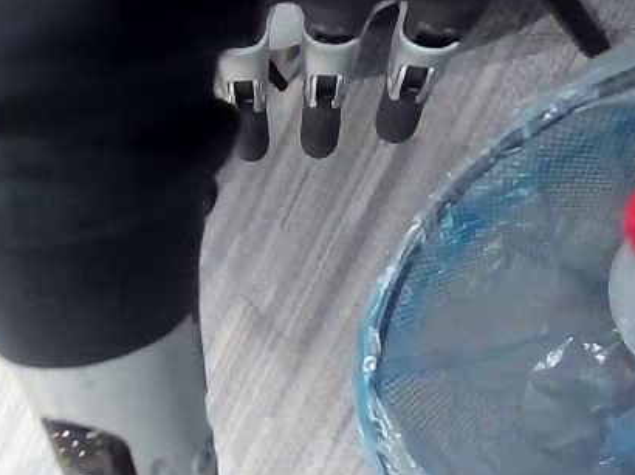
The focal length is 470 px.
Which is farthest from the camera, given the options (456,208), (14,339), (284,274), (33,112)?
(284,274)

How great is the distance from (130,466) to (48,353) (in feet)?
0.123

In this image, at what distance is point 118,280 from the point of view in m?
0.068

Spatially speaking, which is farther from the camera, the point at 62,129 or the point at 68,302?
the point at 68,302

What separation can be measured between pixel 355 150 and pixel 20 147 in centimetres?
70.2

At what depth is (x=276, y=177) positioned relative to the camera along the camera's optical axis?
83.1cm

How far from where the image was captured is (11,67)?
0.040 metres

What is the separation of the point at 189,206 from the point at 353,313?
1.942ft

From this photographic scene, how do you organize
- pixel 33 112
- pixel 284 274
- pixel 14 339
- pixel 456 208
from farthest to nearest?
pixel 284 274 > pixel 456 208 > pixel 14 339 > pixel 33 112

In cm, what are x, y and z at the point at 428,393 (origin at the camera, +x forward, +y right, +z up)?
(26.1, 6.1, -8.6)

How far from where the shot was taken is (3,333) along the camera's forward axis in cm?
6.5

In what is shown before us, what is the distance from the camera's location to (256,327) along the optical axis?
76.2 cm

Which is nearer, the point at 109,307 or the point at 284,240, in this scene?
the point at 109,307

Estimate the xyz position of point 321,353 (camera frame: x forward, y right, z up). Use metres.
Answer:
(0.656, 0.005, -0.164)

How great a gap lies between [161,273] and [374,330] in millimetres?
178

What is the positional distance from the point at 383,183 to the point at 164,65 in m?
0.644

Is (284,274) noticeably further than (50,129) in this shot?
Yes

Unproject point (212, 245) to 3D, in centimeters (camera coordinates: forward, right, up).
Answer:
(88.1, -20.1, -1.4)

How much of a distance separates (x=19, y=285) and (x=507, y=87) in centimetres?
61.8

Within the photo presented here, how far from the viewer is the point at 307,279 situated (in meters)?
0.725

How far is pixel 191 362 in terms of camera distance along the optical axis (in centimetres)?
10.1

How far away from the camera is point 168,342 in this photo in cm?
9.2

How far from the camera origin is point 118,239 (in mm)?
58
